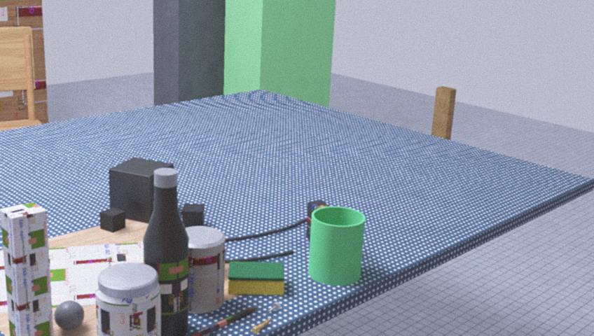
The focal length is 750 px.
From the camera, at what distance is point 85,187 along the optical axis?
1558 mm

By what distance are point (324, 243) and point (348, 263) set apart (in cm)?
5.0

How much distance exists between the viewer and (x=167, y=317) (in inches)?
39.39

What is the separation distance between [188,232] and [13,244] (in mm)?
251

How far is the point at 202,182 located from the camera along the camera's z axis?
1.623 metres

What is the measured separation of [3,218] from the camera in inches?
36.78

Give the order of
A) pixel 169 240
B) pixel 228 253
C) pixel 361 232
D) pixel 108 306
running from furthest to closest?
pixel 228 253
pixel 361 232
pixel 169 240
pixel 108 306

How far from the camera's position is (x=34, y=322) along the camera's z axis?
97.4 cm

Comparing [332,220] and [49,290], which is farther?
[332,220]

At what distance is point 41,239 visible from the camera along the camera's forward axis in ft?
3.115

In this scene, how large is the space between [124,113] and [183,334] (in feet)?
4.046

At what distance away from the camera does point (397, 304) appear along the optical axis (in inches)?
108.45

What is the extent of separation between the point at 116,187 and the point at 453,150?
929mm

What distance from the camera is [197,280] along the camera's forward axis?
1.062 metres

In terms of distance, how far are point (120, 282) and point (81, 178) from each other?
2.462 feet

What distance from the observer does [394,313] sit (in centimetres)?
268.9

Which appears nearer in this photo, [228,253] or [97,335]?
[97,335]

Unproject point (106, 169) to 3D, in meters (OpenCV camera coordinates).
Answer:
(-0.423, 0.002, 1.674)

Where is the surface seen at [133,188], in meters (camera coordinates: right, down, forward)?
(-0.300, 0.038, 1.380)

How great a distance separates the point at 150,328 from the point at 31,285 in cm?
16.7

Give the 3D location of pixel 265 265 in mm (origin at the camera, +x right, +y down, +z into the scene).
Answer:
(-49, 153, 1179)

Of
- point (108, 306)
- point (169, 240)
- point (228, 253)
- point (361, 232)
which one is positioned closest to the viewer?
point (108, 306)

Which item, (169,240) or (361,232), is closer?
(169,240)
